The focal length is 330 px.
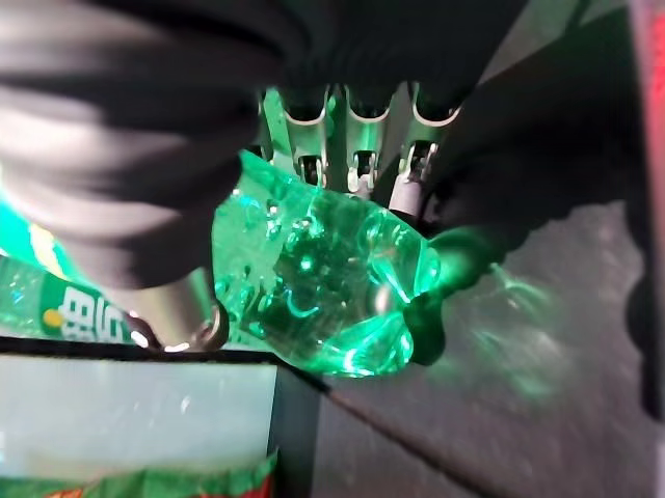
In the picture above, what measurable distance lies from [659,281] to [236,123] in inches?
4.55

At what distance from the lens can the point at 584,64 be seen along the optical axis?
0.371 feet

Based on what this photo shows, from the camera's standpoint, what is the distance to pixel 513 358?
11.5 cm

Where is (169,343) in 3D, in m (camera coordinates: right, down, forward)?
(-0.038, 0.020, 0.085)

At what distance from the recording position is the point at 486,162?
136 millimetres

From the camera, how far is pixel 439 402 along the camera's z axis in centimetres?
13.7

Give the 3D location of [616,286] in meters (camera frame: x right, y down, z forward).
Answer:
(0.088, 0.006, 0.096)

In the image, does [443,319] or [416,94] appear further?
[443,319]

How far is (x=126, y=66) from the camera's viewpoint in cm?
4.0

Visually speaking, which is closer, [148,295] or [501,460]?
[148,295]

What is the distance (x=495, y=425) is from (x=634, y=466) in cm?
3.8

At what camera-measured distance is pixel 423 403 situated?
14.3 centimetres

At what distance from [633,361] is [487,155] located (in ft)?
0.286

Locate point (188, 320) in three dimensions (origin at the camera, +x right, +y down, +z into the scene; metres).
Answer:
(-0.031, 0.014, 0.081)

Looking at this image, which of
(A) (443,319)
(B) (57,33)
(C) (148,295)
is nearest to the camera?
(B) (57,33)

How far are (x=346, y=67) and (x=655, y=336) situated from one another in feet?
0.349

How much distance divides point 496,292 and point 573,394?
3.9cm

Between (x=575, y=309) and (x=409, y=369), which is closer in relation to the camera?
(x=575, y=309)

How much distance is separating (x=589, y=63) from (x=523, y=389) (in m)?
0.114

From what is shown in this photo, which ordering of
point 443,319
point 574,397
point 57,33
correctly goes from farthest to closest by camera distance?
point 443,319
point 574,397
point 57,33

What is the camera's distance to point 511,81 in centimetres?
13.4

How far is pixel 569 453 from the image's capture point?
9.8cm

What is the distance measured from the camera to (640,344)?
0.294ft
